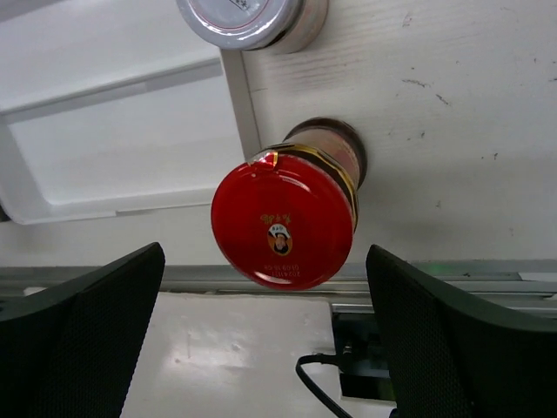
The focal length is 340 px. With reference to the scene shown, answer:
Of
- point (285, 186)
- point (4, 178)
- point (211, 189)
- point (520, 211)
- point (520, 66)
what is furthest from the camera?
point (4, 178)

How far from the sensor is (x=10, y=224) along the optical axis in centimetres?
41.5

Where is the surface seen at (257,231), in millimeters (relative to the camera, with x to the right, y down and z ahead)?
(-10, 8, 152)

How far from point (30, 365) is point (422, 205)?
0.256m

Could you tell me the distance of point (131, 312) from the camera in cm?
11.7

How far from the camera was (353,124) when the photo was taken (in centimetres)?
25.4

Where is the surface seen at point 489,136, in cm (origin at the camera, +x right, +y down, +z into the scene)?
(14.4, -5.3, 23.1)

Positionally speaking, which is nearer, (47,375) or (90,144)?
(47,375)

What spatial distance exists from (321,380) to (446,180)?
0.810ft

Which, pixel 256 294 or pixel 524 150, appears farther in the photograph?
pixel 256 294

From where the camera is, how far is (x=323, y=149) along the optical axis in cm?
17.8

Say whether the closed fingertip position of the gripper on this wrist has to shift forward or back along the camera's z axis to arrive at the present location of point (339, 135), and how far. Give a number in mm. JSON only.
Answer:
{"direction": "forward", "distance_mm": 79}

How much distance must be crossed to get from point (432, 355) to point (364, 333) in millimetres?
251

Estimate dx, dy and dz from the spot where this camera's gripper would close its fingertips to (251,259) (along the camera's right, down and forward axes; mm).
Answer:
(-6, 4, 9)

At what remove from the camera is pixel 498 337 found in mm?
60

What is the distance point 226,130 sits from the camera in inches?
11.05

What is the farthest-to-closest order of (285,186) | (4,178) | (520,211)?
(4,178) → (520,211) → (285,186)

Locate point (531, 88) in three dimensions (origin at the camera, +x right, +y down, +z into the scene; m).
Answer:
(0.160, -0.080, 0.214)

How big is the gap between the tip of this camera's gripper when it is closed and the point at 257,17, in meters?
0.108

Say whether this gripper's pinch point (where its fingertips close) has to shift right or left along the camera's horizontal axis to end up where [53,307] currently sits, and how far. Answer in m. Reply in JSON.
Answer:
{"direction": "left", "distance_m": 0.047}

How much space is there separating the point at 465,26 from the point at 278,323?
0.950 ft

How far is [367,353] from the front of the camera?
33.1 centimetres

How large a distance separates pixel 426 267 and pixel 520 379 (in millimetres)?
245

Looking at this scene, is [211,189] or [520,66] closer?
[520,66]

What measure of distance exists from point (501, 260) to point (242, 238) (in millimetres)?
222

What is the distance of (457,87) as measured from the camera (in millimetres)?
225

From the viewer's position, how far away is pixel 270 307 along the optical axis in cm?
34.1
